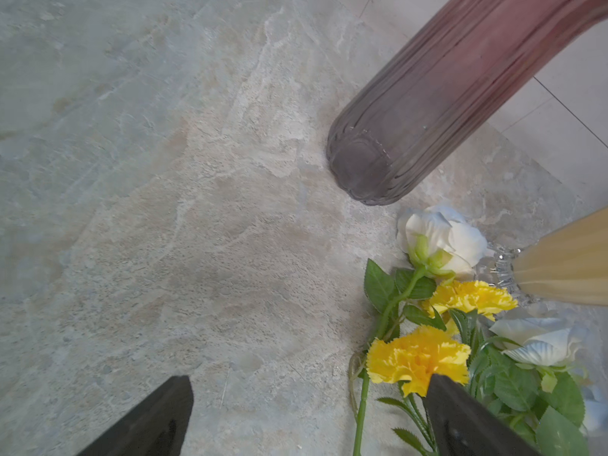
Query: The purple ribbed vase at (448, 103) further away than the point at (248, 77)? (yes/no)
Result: No.
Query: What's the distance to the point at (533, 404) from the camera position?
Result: 239 mm.
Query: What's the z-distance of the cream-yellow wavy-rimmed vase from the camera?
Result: 204 mm.
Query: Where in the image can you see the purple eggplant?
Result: There isn't a purple eggplant in this view.
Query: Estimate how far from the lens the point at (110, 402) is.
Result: 146 mm.
